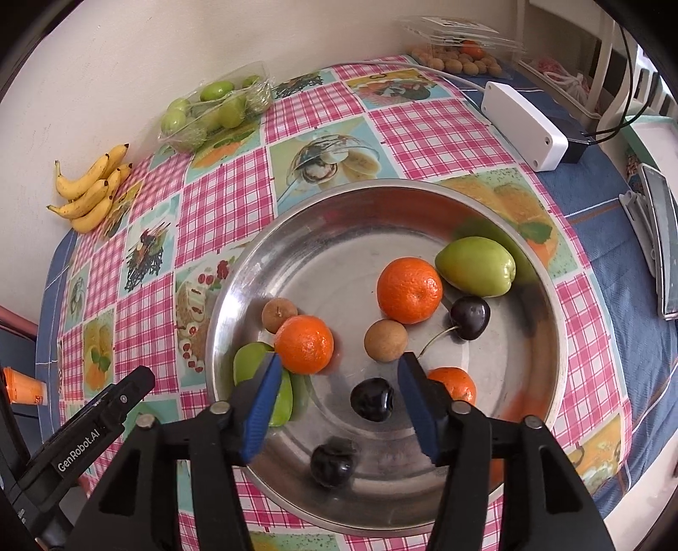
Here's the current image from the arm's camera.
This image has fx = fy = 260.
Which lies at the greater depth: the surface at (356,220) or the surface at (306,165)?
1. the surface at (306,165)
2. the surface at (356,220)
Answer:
1. the surface at (306,165)
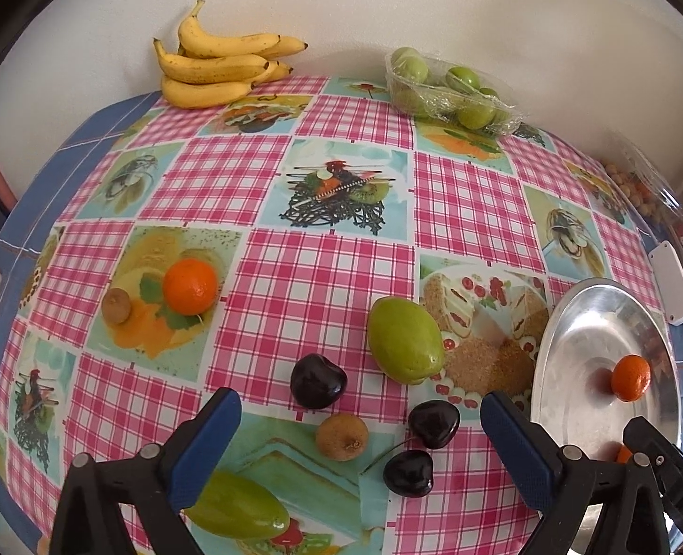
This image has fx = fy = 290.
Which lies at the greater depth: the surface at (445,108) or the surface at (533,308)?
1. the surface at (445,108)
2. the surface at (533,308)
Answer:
1. the surface at (445,108)
